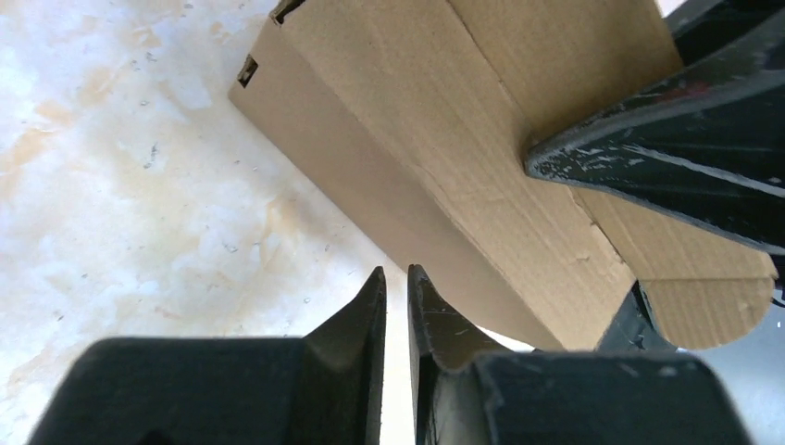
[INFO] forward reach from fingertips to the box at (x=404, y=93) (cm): 2.9
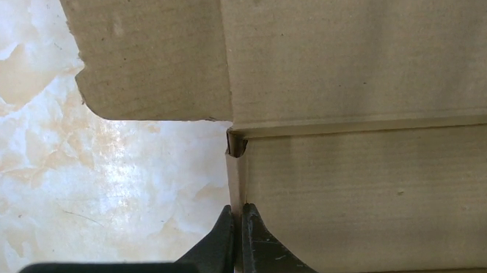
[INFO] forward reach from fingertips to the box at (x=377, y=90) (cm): 1.9
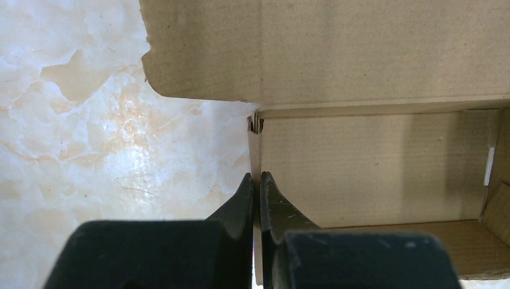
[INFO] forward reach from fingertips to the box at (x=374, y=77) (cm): 2.0
